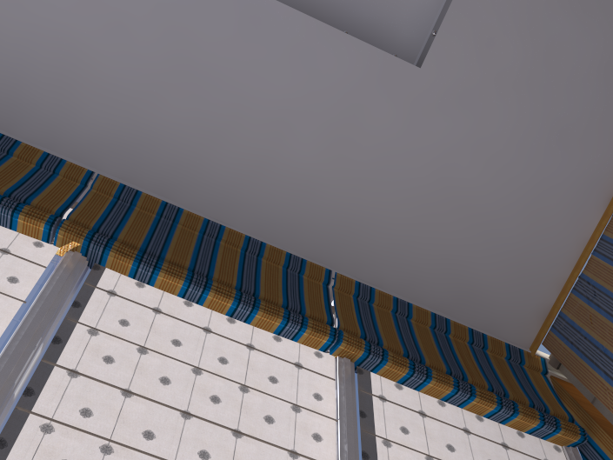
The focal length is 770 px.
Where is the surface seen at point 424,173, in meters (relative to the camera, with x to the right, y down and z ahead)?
(0.72, -0.34, 4.74)

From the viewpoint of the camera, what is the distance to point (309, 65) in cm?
455

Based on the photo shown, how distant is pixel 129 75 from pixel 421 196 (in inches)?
74.1

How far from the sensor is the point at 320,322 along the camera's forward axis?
4.18m

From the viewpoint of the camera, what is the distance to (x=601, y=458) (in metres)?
4.15

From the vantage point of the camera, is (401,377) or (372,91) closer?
(401,377)

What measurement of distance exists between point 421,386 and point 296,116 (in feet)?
5.66

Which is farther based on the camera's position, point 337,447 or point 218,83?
point 218,83

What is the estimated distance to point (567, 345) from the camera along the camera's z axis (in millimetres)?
4686

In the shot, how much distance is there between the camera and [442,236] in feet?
15.9

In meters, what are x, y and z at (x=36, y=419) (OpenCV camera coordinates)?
(-1.02, 0.72, 2.87)

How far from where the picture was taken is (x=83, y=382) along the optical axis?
314 cm

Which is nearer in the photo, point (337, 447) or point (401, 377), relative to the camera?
point (337, 447)

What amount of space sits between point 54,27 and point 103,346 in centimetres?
200

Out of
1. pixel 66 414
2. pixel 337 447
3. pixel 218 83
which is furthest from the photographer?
pixel 218 83

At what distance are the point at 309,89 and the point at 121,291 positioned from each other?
1664mm

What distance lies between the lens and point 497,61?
4.63 meters

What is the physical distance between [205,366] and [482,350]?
2.03 m

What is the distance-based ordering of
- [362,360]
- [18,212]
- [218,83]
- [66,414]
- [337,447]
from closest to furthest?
[66,414]
[337,447]
[18,212]
[362,360]
[218,83]

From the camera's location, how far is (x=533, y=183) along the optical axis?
4812 mm

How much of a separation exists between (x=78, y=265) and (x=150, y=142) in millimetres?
1060

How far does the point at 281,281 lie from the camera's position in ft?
14.6

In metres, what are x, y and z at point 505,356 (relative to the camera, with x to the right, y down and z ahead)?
(1.26, 0.80, 4.88)
